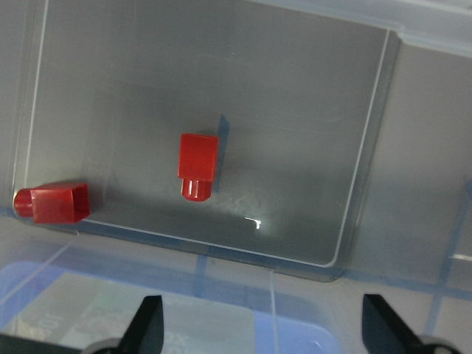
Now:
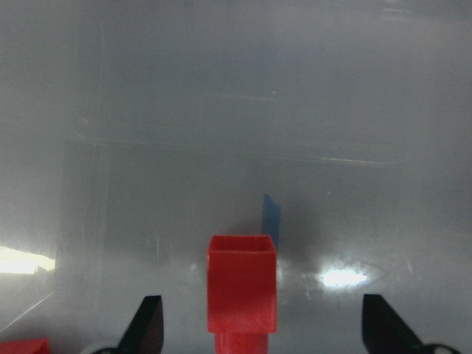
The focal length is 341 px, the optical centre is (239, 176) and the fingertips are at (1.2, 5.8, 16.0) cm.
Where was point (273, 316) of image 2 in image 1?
[213, 172]
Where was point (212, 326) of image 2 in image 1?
[181, 174]
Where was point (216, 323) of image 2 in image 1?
[183, 173]
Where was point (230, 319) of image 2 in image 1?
[191, 171]
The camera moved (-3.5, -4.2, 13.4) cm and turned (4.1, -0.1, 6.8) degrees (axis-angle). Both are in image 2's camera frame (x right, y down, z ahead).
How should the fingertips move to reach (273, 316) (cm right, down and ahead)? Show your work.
In image 1: (213, 172)
Lens distortion: small
Corrected for the turn = (213, 172) rotated by (-4.1, 0.1, -6.8) degrees = (215, 199)
Shift in y = 199 - 316 = -117 px
Pixels from centre = 199 - 176 = 23 px
Depth = (focal length * move down - pixels from centre * move ahead) / shift = (341 * (-4.2) - 23 * 13.4) / (-117) = (-1432.2 - 308.2) / (-117) = -1740.4 / (-117) = 14.9 cm
Right of the camera = (x - centre x) * depth / focal length = (273 - 239) * 14.9 / 341 = 1.5 cm
Down from the camera = (y - centre y) * depth / focal length = (316 - 176) * 14.9 / 341 = 6.1 cm
From the fingertips = (right, down, depth) - fingertips = (1.5, 6.1, 14.9) - (1.2, 5.8, 16.0) = (0.3, 0.3, -1.1) cm
Between the fingers? yes
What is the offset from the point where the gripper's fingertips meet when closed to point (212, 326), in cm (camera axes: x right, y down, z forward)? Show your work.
In image 1: (181, 174)
Lens distortion: small
Corrected for the turn = (181, 174) rotated by (-4.1, 0.1, -6.8) degrees = (183, 205)
Shift in y = 205 - 326 = -121 px
Pixels from centre = 205 - 176 = 29 px
Depth = (focal length * move down - pixels from centre * move ahead) / shift = (341 * (-4.2) - 29 * 13.4) / (-121) = (-1432.2 - 388.6) / (-121) = -1820.8 / (-121) = 15.0 cm
Right of the camera = (x - centre x) * depth / focal length = (212 - 239) * 15.0 / 341 = -1.2 cm
Down from the camera = (y - centre y) * depth / focal length = (326 - 176) * 15.0 / 341 = 6.6 cm
From the fingertips = (right, down, depth) - fingertips = (-1.2, 6.6, 15.0) - (1.2, 5.8, 16.0) = (-2.4, 0.8, -1.0) cm
Between the fingers? maybe
